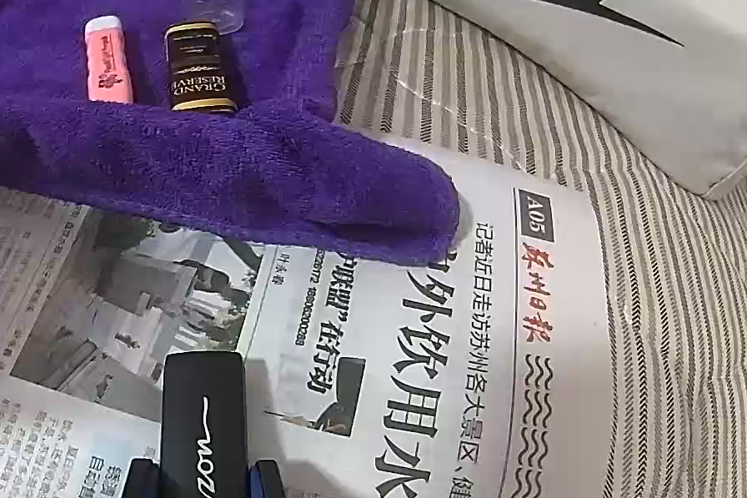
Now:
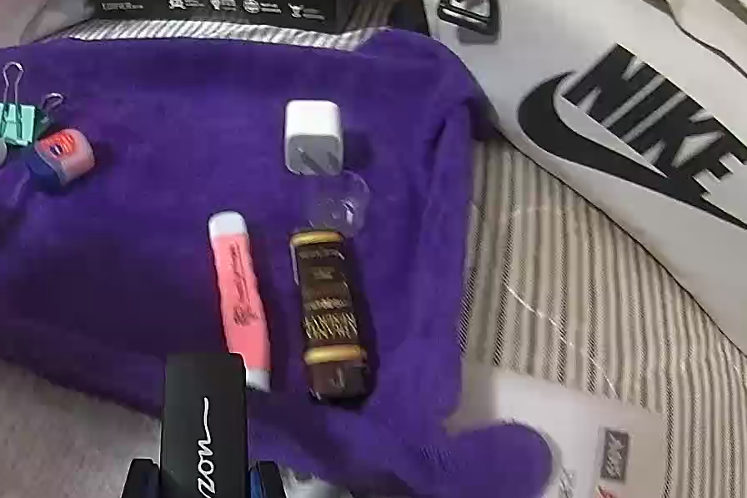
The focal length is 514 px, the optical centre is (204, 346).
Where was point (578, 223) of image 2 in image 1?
[474, 46]
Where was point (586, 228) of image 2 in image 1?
[484, 50]
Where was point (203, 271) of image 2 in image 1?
[76, 67]
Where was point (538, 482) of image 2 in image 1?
[447, 223]
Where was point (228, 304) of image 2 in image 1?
[94, 75]
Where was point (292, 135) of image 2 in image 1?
out of view
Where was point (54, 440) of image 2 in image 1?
out of view
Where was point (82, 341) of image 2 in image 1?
out of view
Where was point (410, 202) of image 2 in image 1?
[292, 11]
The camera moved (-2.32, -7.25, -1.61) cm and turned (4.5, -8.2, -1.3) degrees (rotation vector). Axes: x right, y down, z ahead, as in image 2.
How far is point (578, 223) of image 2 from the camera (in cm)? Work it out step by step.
Same point in image 1: (474, 46)
Lens distortion: too large to triangulate
Estimated depth ≈ 21.1 cm
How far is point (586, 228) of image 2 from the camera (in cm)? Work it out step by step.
Same point in image 1: (484, 50)
Lens distortion: too large to triangulate
Estimated depth ≈ 20.8 cm
